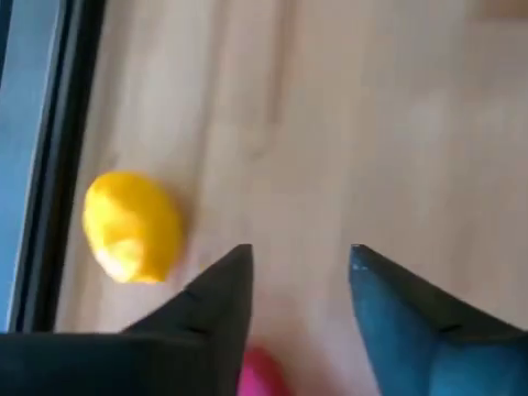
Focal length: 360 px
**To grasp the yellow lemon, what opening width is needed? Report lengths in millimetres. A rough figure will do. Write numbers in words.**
fifty-four millimetres

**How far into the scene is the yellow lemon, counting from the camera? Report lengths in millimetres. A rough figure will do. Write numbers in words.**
one hundred eighty-seven millimetres

